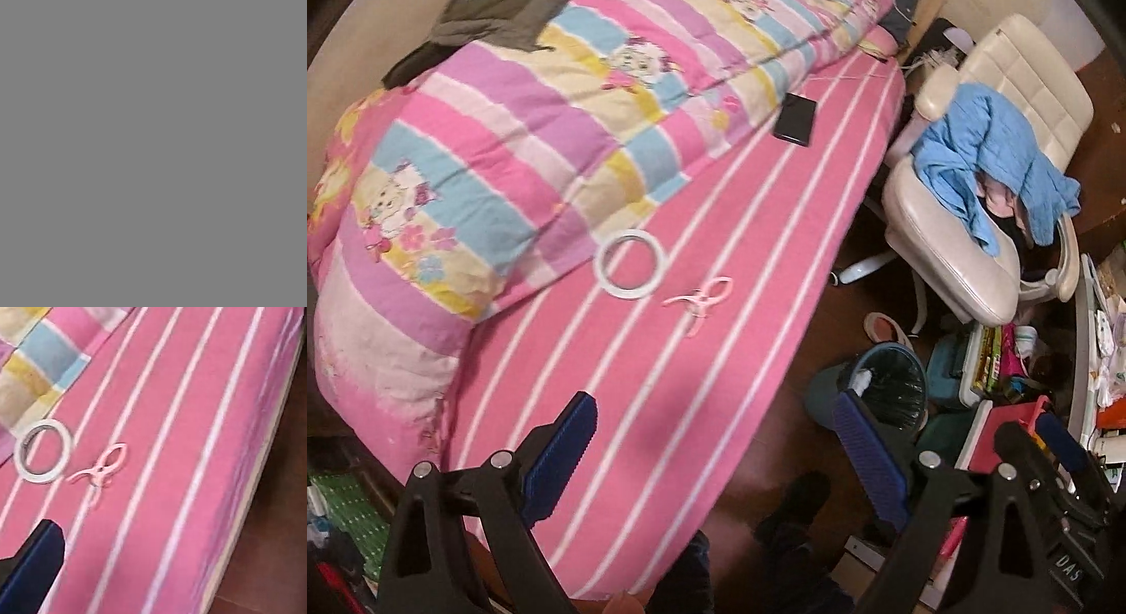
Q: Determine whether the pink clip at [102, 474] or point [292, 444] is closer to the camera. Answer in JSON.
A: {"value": "pink clip at [102, 474]"}
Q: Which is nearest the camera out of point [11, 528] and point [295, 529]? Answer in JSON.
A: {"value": "point [11, 528]"}
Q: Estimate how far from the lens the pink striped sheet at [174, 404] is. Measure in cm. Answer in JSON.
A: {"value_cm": 51}
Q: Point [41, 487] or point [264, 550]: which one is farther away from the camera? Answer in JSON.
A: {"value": "point [264, 550]"}
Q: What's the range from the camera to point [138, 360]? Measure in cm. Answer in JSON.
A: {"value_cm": 55}
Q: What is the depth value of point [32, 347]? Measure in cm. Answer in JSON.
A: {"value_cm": 54}
